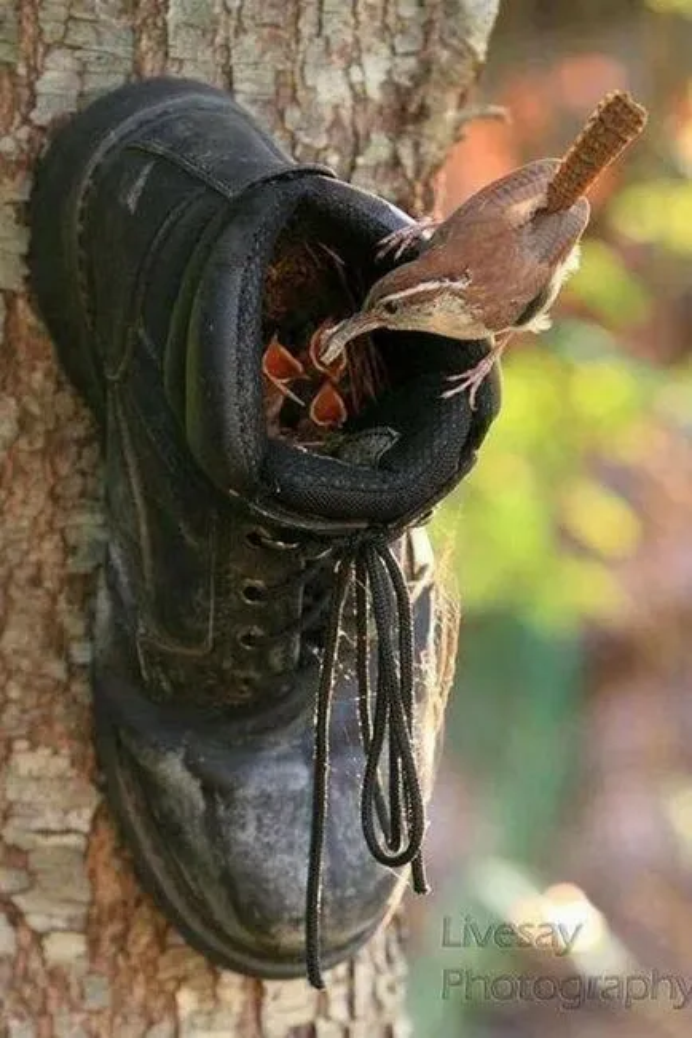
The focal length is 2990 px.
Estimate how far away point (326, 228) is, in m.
0.915
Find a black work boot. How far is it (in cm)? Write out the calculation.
Position in the image: (247, 526)
Opposite edges: (184, 80), (318, 979)
Size in the image = sqrt((318 - 184)^2 + (979 - 80)^2) = 909 px
Physical size: about 29.2 cm
Distance from the camera = focal length * physical size / size in the image = 2990 * 29.2 / 909 = 96.0 cm
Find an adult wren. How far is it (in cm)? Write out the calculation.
Position in the image: (496, 251)
Opposite edges: (327, 362), (643, 120)
Size in the image = sqrt((643 - 327)^2 + (362 - 120)^2) = 398 px
Physical size: about 12.4 cm
Distance from the camera = focal length * physical size / size in the image = 2990 * 12.4 / 398 = 93.2 cm
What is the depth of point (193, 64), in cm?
100.8
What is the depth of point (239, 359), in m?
0.876
